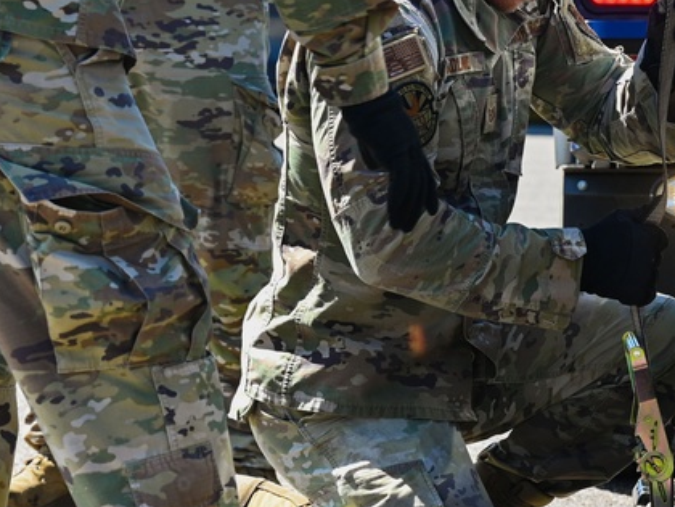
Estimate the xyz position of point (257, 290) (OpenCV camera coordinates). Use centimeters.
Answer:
(-16, 8, 379)

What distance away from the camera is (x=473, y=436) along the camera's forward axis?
10.8 feet

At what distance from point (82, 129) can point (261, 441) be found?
1027mm

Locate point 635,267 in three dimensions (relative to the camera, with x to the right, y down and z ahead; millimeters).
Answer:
(464, 22, 2787)

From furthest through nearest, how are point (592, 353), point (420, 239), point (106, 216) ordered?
point (592, 353) > point (420, 239) > point (106, 216)

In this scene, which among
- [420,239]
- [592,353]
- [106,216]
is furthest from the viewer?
[592,353]

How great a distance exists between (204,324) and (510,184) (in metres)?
1.00

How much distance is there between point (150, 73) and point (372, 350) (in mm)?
961

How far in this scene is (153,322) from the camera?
2.20 metres

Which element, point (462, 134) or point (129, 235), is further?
point (462, 134)

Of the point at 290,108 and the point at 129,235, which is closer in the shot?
the point at 129,235

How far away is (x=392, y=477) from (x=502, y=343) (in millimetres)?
347

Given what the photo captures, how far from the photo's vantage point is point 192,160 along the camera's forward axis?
3681 mm

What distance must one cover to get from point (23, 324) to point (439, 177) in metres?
0.97

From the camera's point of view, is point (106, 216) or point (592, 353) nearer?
point (106, 216)

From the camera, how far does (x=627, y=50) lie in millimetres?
3956

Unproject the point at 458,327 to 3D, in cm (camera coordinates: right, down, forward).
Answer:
(21, 13, 305)

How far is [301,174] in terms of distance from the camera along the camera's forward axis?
2.98 metres

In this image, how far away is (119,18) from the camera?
89.8 inches

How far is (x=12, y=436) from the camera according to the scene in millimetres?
2488

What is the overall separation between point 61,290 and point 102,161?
0.17m

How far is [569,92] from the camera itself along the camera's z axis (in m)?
3.40

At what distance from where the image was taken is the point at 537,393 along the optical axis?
320 centimetres
